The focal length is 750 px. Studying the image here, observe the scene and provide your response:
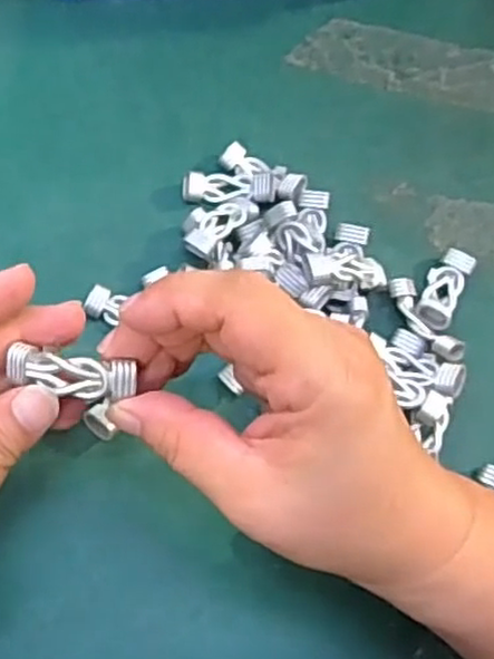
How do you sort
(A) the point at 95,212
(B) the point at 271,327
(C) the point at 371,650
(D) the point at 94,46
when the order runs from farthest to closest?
(D) the point at 94,46 → (A) the point at 95,212 → (C) the point at 371,650 → (B) the point at 271,327

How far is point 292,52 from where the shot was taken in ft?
1.394

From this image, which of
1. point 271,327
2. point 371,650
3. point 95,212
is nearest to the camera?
point 271,327

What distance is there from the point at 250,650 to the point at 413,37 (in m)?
0.333

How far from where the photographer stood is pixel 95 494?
1.025ft

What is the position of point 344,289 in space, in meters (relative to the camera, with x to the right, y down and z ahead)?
(0.042, -0.019, 0.359)

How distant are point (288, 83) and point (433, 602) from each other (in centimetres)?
27.8

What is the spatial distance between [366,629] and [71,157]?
262 mm

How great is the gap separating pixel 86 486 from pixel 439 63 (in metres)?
0.299

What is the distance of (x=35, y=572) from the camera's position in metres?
0.299

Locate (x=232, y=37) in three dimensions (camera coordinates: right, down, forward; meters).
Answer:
(-0.010, -0.166, 0.427)

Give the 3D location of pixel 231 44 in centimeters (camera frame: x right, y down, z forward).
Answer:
(-1.1, -16.1, 42.4)

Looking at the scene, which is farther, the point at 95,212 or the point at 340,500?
the point at 95,212

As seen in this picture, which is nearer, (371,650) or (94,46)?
(371,650)

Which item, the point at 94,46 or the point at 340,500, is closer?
the point at 340,500

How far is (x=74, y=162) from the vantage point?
1.262 feet

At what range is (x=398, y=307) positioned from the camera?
0.361 meters

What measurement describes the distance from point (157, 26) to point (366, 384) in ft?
0.963

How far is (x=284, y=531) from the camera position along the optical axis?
9.05 inches

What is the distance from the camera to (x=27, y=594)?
0.969 feet

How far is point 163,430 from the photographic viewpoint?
238 mm

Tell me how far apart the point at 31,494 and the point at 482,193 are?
26.6cm

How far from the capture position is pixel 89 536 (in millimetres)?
306
